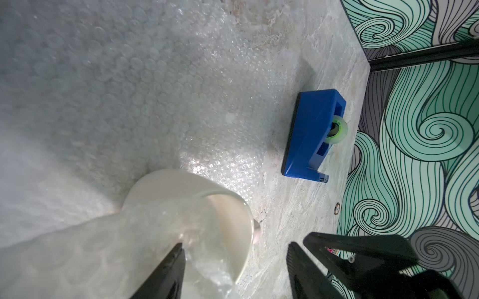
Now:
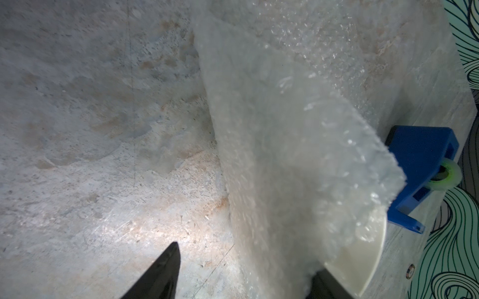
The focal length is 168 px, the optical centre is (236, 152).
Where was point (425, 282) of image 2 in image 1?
[349, 212]
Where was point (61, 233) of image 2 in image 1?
out of view
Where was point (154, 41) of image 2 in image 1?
out of view
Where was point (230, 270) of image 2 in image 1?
hidden
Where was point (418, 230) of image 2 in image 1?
[323, 180]
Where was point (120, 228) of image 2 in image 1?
out of view
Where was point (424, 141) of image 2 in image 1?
[320, 104]
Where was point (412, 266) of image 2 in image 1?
[338, 204]
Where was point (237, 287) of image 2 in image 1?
hidden
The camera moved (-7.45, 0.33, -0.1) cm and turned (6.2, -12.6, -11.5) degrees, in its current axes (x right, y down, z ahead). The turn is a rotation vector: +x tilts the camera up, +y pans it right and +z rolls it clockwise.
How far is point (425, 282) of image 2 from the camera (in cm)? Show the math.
In image 1: (349, 212)
Lens distortion: small, but non-square pixels can throw off triangulation
Estimated depth ≈ 52.8 cm
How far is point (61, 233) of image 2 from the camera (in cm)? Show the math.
In image 1: out of view, so can't triangulate
Estimated depth ≈ 12.2 cm
